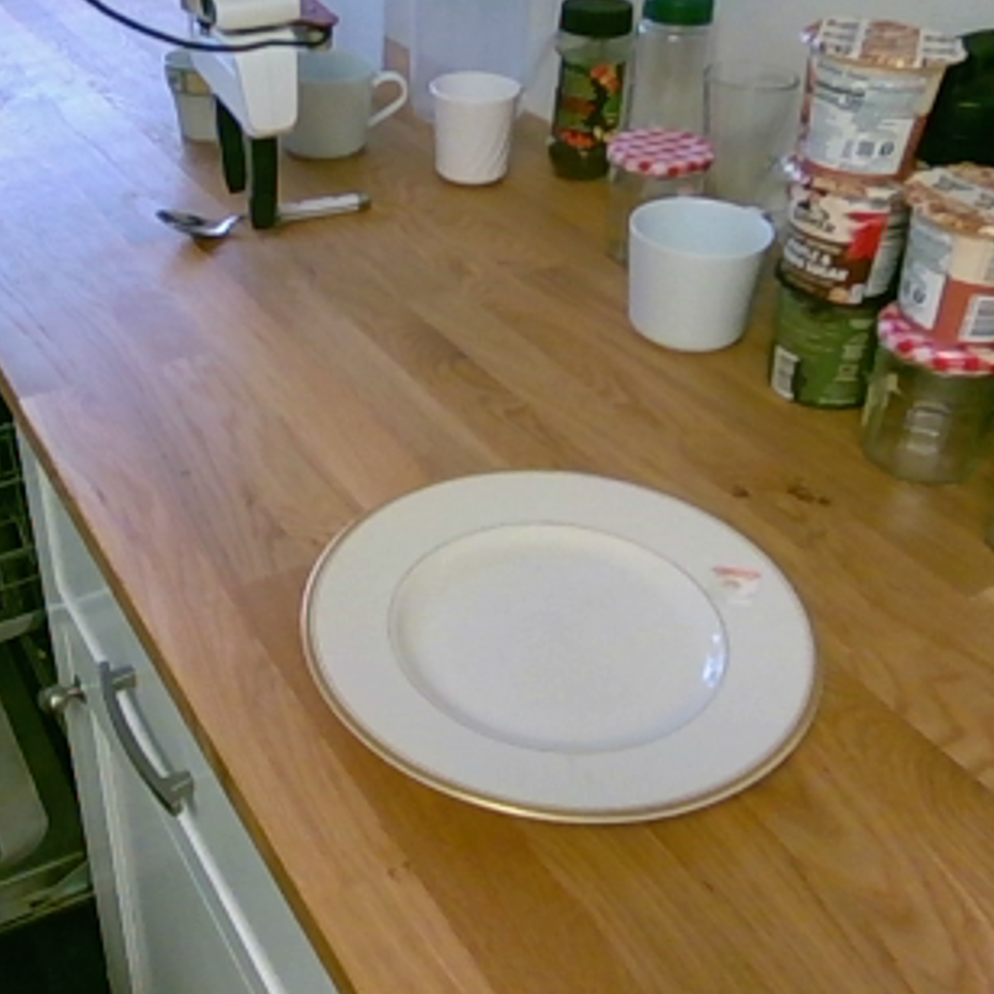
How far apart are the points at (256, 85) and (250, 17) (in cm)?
4.8
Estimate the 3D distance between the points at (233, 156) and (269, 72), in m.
0.177
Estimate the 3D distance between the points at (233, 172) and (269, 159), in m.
0.109
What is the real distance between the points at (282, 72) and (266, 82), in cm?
1.4
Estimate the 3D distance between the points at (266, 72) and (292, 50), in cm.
2.6
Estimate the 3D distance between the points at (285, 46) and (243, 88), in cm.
4.4
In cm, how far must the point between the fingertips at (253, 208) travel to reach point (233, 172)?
4.5
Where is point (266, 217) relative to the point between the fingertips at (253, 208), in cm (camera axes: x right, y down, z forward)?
1.4, 1.6, -4.5
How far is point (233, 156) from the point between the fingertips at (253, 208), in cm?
5.2
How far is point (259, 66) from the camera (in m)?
0.917
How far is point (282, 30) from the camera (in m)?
0.924
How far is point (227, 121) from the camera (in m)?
1.072
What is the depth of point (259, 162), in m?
0.995
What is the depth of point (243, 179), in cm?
110.4
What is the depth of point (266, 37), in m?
0.918
